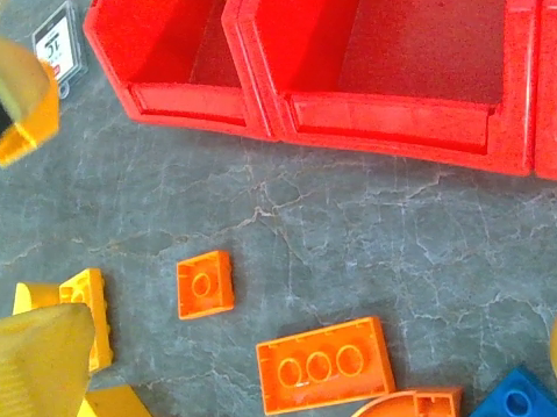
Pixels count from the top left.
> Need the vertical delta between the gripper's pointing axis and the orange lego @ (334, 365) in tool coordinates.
10.3cm down
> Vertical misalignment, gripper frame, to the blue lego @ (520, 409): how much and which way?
7.8cm down
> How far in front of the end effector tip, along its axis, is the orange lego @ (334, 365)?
7.4cm
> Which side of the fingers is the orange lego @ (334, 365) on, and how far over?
0.5cm right
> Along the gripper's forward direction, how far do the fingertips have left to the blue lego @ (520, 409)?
3.5cm
